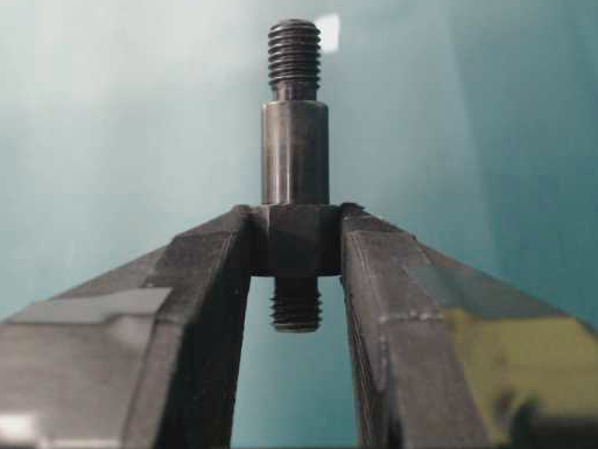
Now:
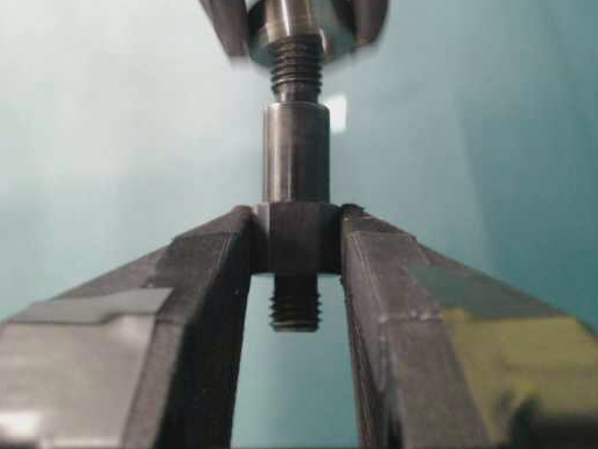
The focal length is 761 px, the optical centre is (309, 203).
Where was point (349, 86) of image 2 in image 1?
[340, 3]
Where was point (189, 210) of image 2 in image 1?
[177, 136]
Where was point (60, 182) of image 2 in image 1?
[42, 108]
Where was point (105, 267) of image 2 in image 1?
[92, 195]
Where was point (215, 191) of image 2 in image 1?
[203, 117]
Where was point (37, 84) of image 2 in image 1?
[15, 5]
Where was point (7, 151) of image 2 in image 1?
out of view
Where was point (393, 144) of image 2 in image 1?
[386, 67]
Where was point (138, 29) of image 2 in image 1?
out of view
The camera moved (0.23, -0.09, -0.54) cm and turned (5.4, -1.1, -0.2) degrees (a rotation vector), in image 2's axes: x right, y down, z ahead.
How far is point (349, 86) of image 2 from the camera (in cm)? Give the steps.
Match in image 1: (340, 3)
Lens distortion: small
With the camera's turn undone = (340, 3) rotated by (-5.4, 1.1, 0.2) degrees = (354, 78)
Disparity in y = 78 - 86 = -8 px, too small to triangulate
Depth: about 31.6 cm
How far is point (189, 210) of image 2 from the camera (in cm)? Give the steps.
Match in image 1: (177, 136)
Lens distortion: small
With the camera's turn undone = (177, 136) rotated by (-5.4, 1.1, 0.2) degrees = (193, 208)
Disparity in x = 193 - 189 = 4 px, too small to triangulate
Depth: about 30.0 cm
